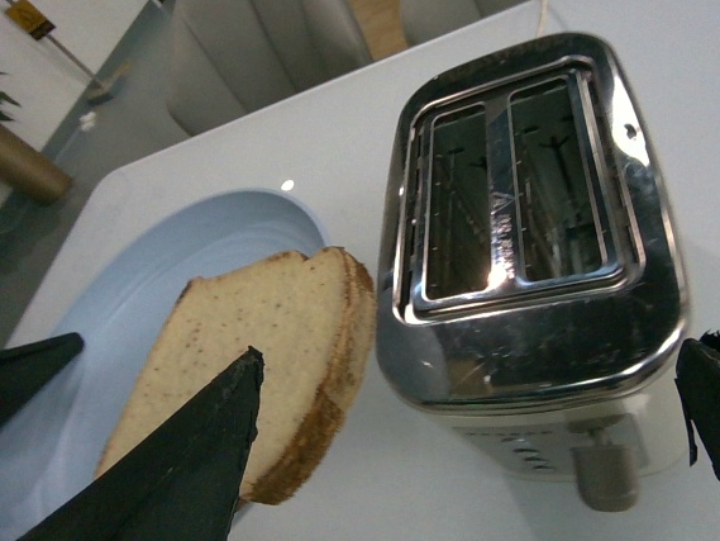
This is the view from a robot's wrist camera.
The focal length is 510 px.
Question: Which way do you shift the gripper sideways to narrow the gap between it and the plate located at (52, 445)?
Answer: left

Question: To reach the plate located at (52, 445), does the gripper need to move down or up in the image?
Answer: down

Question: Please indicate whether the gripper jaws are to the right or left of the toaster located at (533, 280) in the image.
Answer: left

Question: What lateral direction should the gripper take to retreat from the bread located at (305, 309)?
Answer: right

